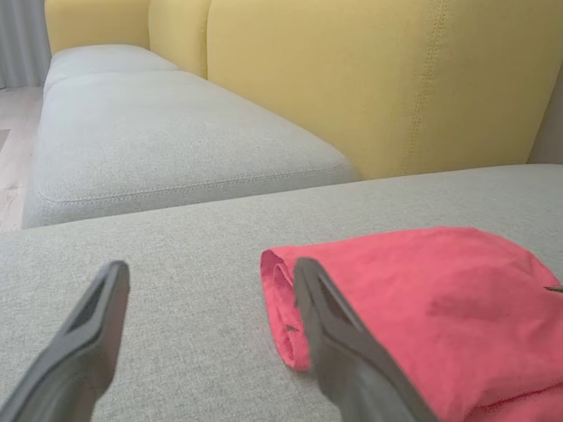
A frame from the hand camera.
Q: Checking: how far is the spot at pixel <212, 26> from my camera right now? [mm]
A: approximately 1508 mm
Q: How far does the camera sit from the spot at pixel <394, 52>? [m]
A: approximately 0.727 m
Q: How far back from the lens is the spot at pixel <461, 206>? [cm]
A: approximately 48.8 cm
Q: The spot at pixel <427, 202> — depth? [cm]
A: approximately 49.8 cm
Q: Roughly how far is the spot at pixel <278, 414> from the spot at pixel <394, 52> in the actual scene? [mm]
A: approximately 647 mm
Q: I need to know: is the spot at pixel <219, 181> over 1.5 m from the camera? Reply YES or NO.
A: NO
